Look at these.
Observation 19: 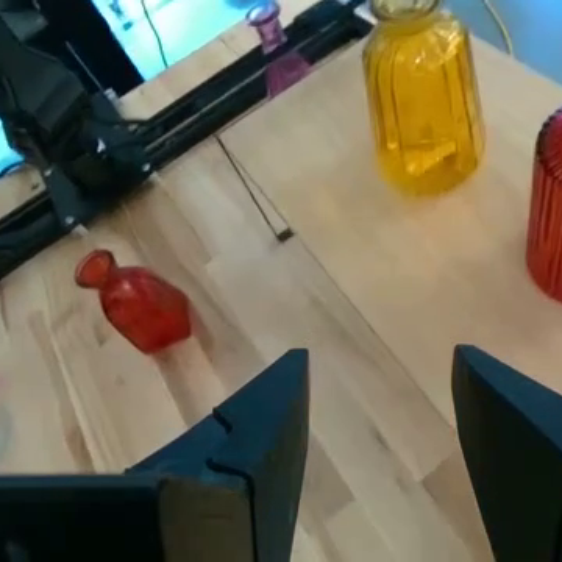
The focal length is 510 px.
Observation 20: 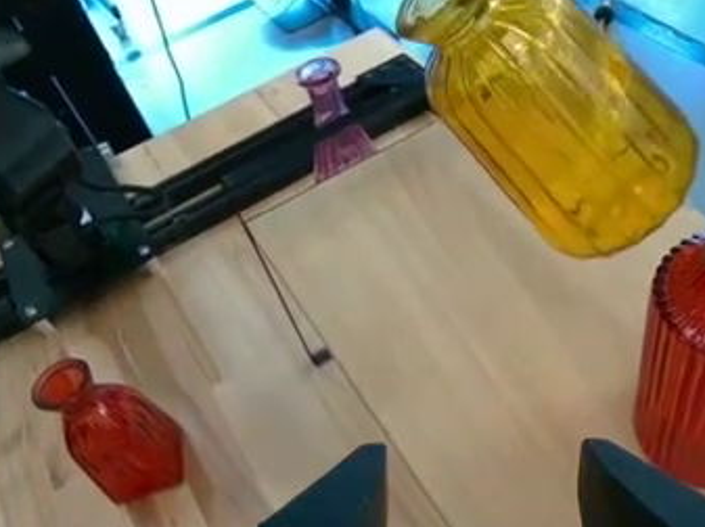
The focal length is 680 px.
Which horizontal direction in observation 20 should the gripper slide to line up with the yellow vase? right
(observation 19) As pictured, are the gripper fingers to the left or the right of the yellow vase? left
